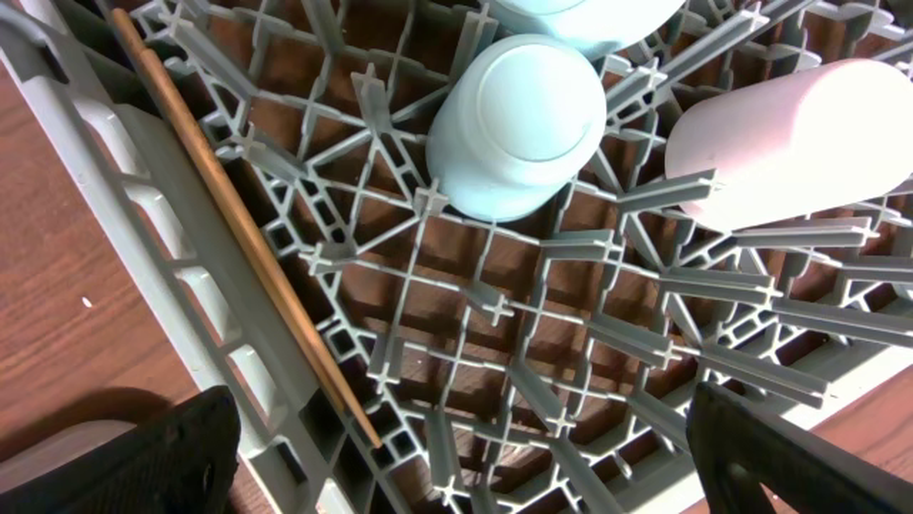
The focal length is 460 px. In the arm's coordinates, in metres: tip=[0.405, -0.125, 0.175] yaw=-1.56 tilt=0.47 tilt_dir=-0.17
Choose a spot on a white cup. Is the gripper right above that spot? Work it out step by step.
White cup: at (518, 127)
Spot straight below the gripper: (425, 324)
Offset right in the image ≈ 0.031 m
Offset up in the image ≈ 0.085 m
Image right, in the arm's axes = (cos(yaw), sin(yaw)) = (cos(-1.56), sin(-1.56)) = (0.011, -1.000)
Image up, in the arm's axes = (-sin(yaw), cos(yaw)) = (1.000, 0.011)
Move = offset right * image right + offset up * image up = 0.031 * (0.011, -1.000) + 0.085 * (1.000, 0.011) = (0.085, -0.030) m
Goal = tip + move = (0.405, -0.125) + (0.085, -0.030) = (0.490, -0.155) m
Distance to move = sqrt(0.085^2 + (-0.030)^2) = 0.090 m
Lined up (within 0.02 m)? 0.090 >= 0.02, so no
